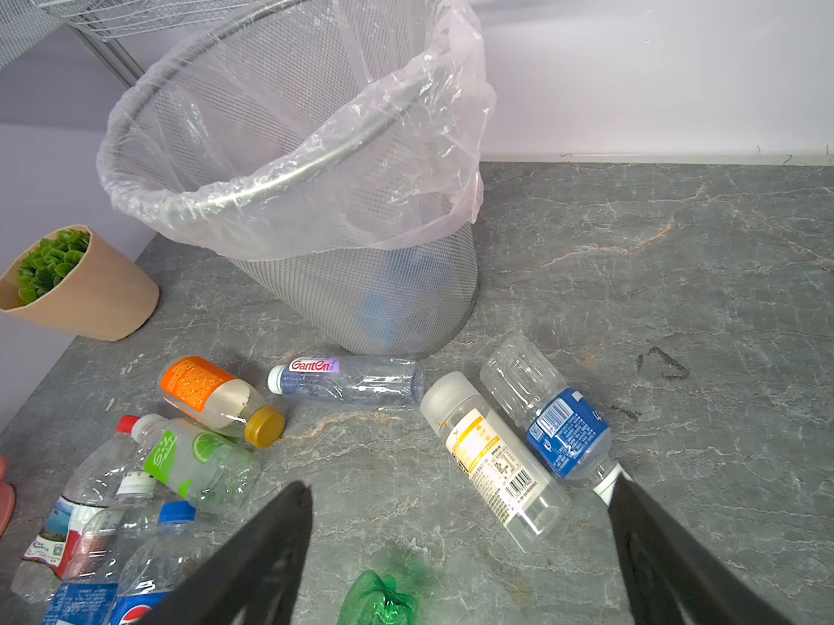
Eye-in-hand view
**Shifting the gripper to the camera's left: is that moving closer to the blue-labelled bottle @ x=555, y=427?
Options: yes | no**
no

**Assuming x increases rightward, does the blue-labelled bottle @ x=555, y=427 have a smaller x-coordinate than the image's centre pixel?
Options: yes | no**
no

